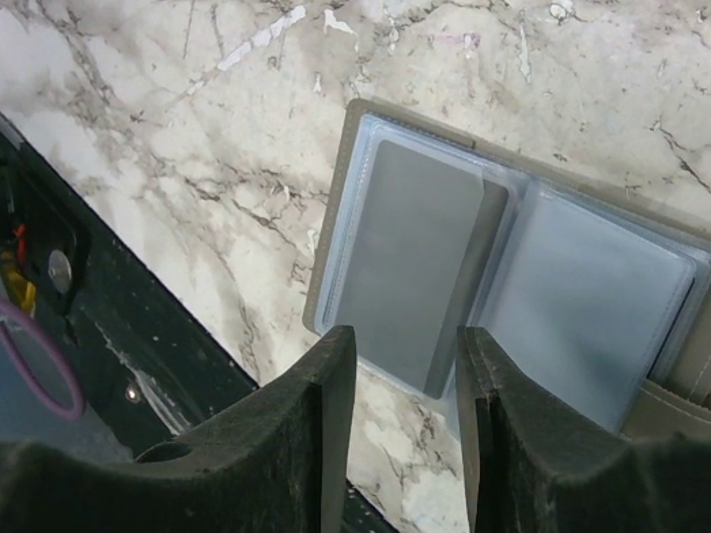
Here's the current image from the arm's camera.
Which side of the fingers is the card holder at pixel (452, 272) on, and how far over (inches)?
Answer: 0.5 in right
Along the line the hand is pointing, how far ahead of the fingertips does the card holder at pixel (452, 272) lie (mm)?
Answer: ~49 mm
